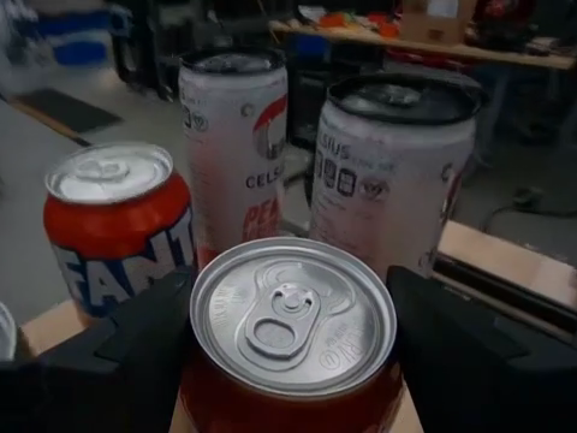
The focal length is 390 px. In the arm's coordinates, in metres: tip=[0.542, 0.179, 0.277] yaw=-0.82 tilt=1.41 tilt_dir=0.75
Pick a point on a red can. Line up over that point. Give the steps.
Red can: pixel (292, 331)
Spot straight below the gripper: (288, 287)
Gap right in the picture ≈ 0.000 m
Gap up in the picture ≈ -0.019 m
Picture right, in the arm's axes = (cos(yaw), sin(yaw)) = (cos(-0.82), sin(-0.82)) = (0.682, -0.731)
Picture up, in the arm's axes = (-sin(yaw), cos(yaw)) = (0.731, 0.682)
Move = gap right · picture right + gap up · picture up = 0.000 · (0.682, -0.731) + (-0.019) · (0.731, 0.682) = (-0.014, -0.013) m
Goal = tip + move = (0.542, 0.179) + (-0.014, -0.013) = (0.528, 0.166) m
Distance to move = √((-0.014)² + (-0.013)²) = 0.019 m
Lined up before moving (within 0.02 m)? 0.019 < 0.02, so yes
